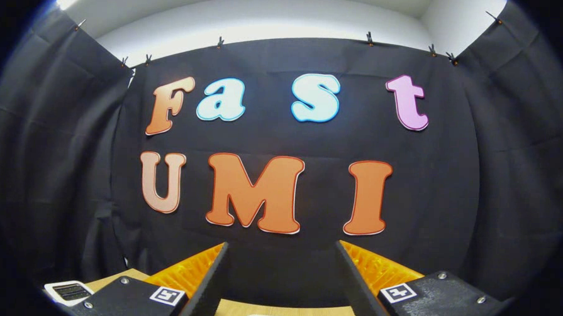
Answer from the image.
Which has the lower depth value, the spot at (x=276, y=83) or the spot at (x=272, y=251)? the spot at (x=272, y=251)
How long would a straight line from the spot at (x=346, y=180) to the spot at (x=276, y=83) be? about 496 millimetres
Depth of the spot at (x=399, y=51) from the viewer? about 717 millimetres
Depth to the spot at (x=346, y=180), please. about 652 millimetres
i need the depth for the spot at (x=433, y=63) about 678 millimetres
distance from the spot at (x=272, y=251) to the spot at (x=399, y=51)? about 1109 millimetres
Say the depth of the spot at (x=167, y=100). about 847 millimetres
How far from the camera would you say the spot at (x=244, y=35) is? about 932 millimetres
